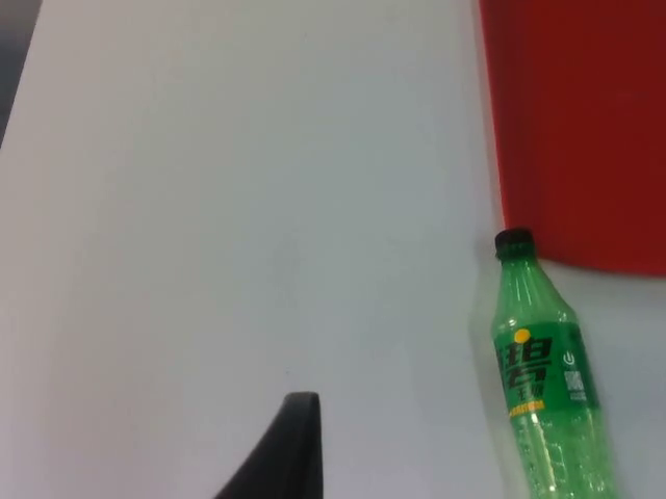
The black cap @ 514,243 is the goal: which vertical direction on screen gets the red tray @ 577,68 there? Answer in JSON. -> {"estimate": "down"}
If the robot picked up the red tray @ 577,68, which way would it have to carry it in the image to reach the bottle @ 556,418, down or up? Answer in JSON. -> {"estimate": "down"}
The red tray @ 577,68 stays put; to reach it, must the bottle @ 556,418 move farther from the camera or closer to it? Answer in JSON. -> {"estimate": "farther"}
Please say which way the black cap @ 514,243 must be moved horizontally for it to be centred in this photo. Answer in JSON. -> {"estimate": "left"}
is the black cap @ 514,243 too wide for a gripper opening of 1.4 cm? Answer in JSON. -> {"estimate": true}
